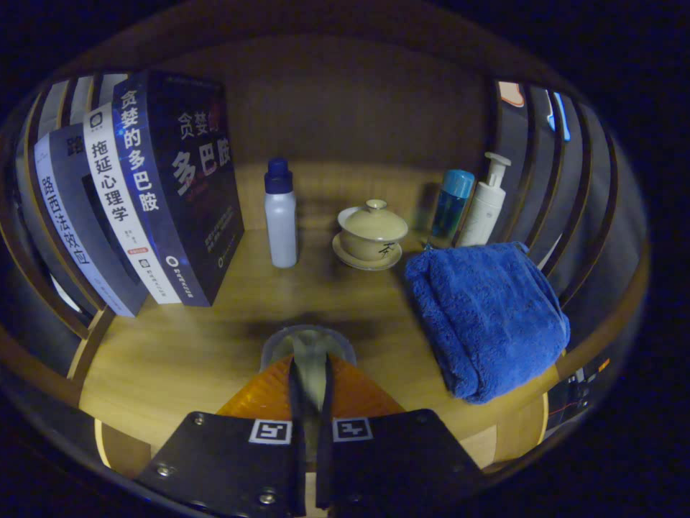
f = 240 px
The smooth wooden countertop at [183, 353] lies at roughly 0.153 metres from the camera.
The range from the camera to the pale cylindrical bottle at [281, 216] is 0.218 metres.
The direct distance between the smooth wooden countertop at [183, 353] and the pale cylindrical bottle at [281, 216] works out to 0.175 metres.
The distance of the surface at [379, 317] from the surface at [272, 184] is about 0.176 metres.
